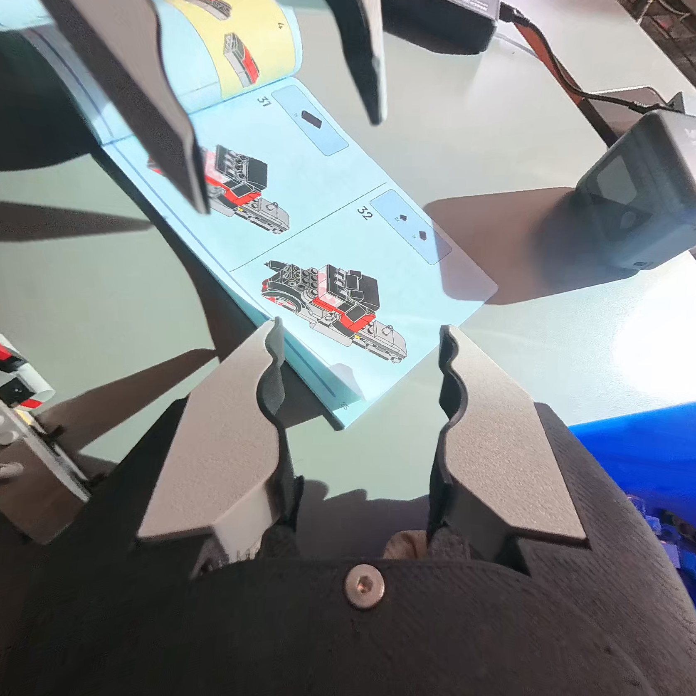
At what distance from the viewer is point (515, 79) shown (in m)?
0.28

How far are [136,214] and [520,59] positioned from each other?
0.34 meters

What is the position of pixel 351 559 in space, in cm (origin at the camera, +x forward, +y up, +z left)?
(13.7, -8.8, -0.2)

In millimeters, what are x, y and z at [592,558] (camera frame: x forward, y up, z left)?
(55, -37, -43)

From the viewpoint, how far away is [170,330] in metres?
0.16

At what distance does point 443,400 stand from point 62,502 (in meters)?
0.13

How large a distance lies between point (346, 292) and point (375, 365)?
0.140 ft

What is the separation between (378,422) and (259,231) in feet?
0.39

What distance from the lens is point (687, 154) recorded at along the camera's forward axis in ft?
0.58

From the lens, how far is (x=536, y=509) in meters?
0.06

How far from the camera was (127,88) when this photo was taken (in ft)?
0.32

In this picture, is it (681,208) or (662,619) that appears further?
(681,208)

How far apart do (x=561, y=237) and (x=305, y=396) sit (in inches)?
8.06

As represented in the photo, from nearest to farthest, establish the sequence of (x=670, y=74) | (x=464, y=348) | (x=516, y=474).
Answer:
(x=516, y=474) < (x=464, y=348) < (x=670, y=74)

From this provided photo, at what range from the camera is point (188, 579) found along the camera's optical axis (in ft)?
0.18

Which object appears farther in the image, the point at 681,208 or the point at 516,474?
the point at 681,208

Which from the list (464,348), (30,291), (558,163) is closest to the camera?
(464,348)

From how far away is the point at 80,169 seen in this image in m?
0.18

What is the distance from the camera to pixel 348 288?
0.596ft

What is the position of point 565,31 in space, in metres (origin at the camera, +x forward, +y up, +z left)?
(0.324, 0.307, -0.213)

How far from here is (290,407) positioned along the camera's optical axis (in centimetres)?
15.5

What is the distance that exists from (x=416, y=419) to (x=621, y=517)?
10.3cm

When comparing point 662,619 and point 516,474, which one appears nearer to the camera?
point 662,619
